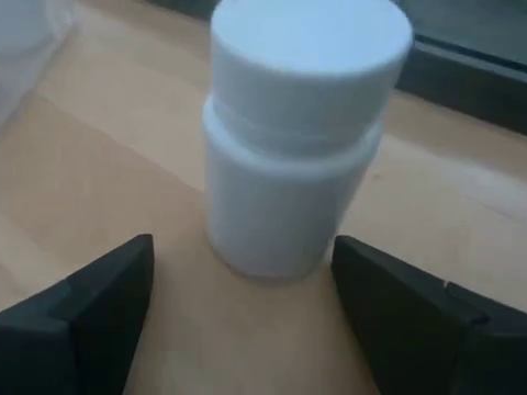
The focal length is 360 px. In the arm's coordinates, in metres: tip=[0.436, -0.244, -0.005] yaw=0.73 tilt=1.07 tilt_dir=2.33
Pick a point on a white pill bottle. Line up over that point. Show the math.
White pill bottle: pixel (309, 54)
Where the gripper would land: (247, 260)
Error right in the picture ≈ 0.010 m
Error up in the picture ≈ 0.006 m
Picture right, in the arm's axes = (cos(yaw), sin(yaw)) = (cos(0.73), sin(0.73)) = (0.745, 0.667)
Picture up, in the arm's axes = (-sin(yaw), cos(yaw)) = (-0.667, 0.745)
Move = error right * picture right + error up * picture up = 0.010 * (0.745, 0.667) + 0.006 * (-0.667, 0.745) = (0.003, 0.011) m
Target = tip + move = (0.436, -0.244) + (0.003, 0.011) = (0.439, -0.233) m
Distance to move = sqrt(0.003^2 + 0.011^2) = 0.011 m
Lined up before moving (within 0.02 m)? 0.011 < 0.02, so yes
